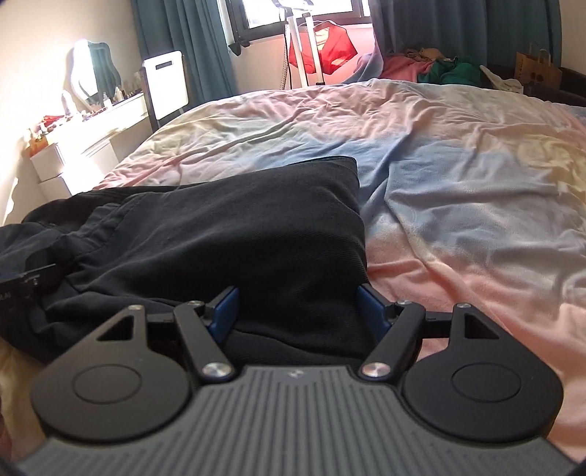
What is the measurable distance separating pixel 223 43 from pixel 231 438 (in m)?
2.069

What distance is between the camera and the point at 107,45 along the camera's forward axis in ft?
4.089

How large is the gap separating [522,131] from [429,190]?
36.8cm

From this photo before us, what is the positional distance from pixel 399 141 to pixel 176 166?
1.302ft

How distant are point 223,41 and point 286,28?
28.13 inches

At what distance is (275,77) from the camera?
1703 mm

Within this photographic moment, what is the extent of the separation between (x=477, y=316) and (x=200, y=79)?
6.923 ft

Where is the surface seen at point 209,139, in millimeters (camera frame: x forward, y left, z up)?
(544, 191, 192)

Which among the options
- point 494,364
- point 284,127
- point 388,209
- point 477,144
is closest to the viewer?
point 494,364

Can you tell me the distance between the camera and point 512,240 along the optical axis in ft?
0.652

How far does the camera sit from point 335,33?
3.760 feet

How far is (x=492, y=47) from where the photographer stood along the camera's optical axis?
1.084 metres

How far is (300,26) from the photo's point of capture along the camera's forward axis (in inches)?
44.81

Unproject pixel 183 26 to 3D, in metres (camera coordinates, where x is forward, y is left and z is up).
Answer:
(1.464, 0.848, 1.483)

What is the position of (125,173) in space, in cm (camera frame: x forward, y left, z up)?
(52.5, 39.5, 12.5)

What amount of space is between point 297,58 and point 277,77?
24.70 inches

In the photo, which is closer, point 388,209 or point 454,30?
point 388,209

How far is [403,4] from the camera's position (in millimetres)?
1074

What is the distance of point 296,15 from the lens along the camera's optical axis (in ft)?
3.515

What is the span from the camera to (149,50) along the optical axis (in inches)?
62.93

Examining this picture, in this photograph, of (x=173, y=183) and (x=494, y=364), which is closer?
(x=494, y=364)

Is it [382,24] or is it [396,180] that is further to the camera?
[382,24]

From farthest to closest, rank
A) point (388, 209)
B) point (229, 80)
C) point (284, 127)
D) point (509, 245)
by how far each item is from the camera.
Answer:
1. point (229, 80)
2. point (284, 127)
3. point (388, 209)
4. point (509, 245)
